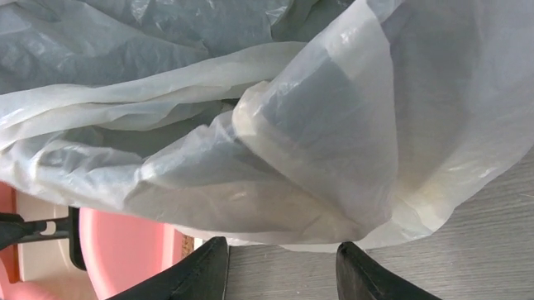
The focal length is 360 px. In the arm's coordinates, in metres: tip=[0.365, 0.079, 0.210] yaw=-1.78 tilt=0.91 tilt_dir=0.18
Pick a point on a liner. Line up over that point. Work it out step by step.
Liner: at (271, 124)
Where the gripper would land: (279, 246)
Gap right in the picture ≈ 0.031 m, after correcting for the viewing angle (in raw pixels, the point is left of the landing spot)
Gap up in the picture ≈ 0.038 m
Picture right, in the arm's axes = (cos(yaw), sin(yaw)) = (cos(-1.78), sin(-1.78)) = (-0.208, -0.978)
Picture up, in the arm's axes = (-sin(yaw), cos(yaw)) = (0.978, -0.208)
Move = gap right × picture right + gap up × picture up = 0.031 × (-0.208, -0.978) + 0.038 × (0.978, -0.208) = (0.031, -0.038) m
Goal = tip + move = (0.365, 0.079) + (0.031, -0.038) = (0.396, 0.041) m
Length of the move = √(0.031² + (-0.038)²) = 0.049 m
Lined up already (within 0.02 m)? 0.049 ≥ 0.02, so no
